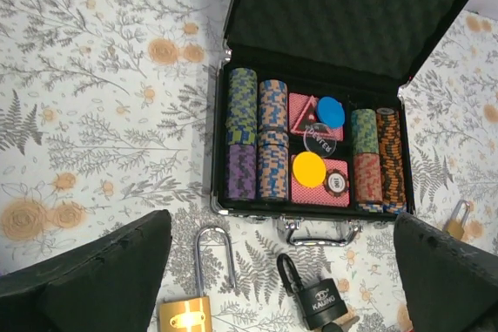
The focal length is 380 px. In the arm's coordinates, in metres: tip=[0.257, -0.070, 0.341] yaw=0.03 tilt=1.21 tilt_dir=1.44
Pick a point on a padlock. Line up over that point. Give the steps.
Padlock: at (185, 321)
Spot straight below the gripper: (174, 262)
Offset right in the picture: about 0.015 m
Offset up in the picture: about -0.065 m
Picture right, in the arm's axes = (cos(yaw), sin(yaw)) = (cos(0.03), sin(0.03)) = (1.000, 0.030)
Picture up, in the arm's axes = (-sin(yaw), cos(yaw)) = (-0.030, 1.000)
Move = offset right * picture right + offset up * picture up = 0.015 * (1.000, 0.030) + (-0.065) * (-0.030, 1.000) = (0.017, -0.065) m
Goal = tip + move = (0.257, -0.070) + (0.017, -0.065) = (0.274, -0.135) m
Length of the move = sqrt(0.017^2 + (-0.065)^2) = 0.067 m
Already lined up (within 0.02 m)? 0.067 >= 0.02, so no
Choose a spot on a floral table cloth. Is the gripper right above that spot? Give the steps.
Floral table cloth: at (63, 104)
Spot straight below the gripper: (174, 262)
Offset right in the picture: about -0.145 m
Offset up in the picture: about 0.178 m
Picture right, in the arm's axes = (cos(yaw), sin(yaw)) = (cos(0.03), sin(0.03)) = (1.000, 0.030)
Picture up, in the arm's axes = (-sin(yaw), cos(yaw)) = (-0.030, 1.000)
Move = offset right * picture right + offset up * picture up = -0.145 * (1.000, 0.030) + 0.178 * (-0.030, 1.000) = (-0.150, 0.174) m
Goal = tip + move = (0.257, -0.070) + (-0.150, 0.174) = (0.107, 0.104) m
Length of the move = sqrt((-0.150)^2 + 0.174^2) = 0.230 m
Lined up (within 0.02 m)? 0.230 >= 0.02, so no
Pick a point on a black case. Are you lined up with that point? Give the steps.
Black case: at (339, 21)
Spot straight below the gripper: (174, 262)
Offset right in the picture: about 0.174 m
Offset up in the picture: about 0.310 m
Picture right, in the arm's axes = (cos(yaw), sin(yaw)) = (cos(0.03), sin(0.03)) = (1.000, 0.030)
Picture up, in the arm's axes = (-sin(yaw), cos(yaw)) = (-0.030, 1.000)
Move = offset right * picture right + offset up * picture up = 0.174 * (1.000, 0.030) + 0.310 * (-0.030, 1.000) = (0.165, 0.315) m
Goal = tip + move = (0.257, -0.070) + (0.165, 0.315) = (0.422, 0.245) m
Length of the move = sqrt(0.165^2 + 0.315^2) = 0.356 m
Lined up (within 0.02 m)? 0.356 >= 0.02, so no
